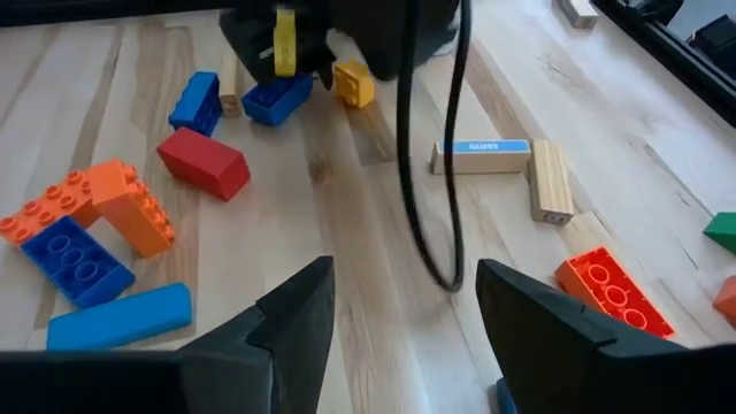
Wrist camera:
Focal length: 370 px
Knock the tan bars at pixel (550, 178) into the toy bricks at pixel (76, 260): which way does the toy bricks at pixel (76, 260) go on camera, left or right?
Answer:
Left
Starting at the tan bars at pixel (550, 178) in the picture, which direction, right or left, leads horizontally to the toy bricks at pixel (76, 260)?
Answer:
Left
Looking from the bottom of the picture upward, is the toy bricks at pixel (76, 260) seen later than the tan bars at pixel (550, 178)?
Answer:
No
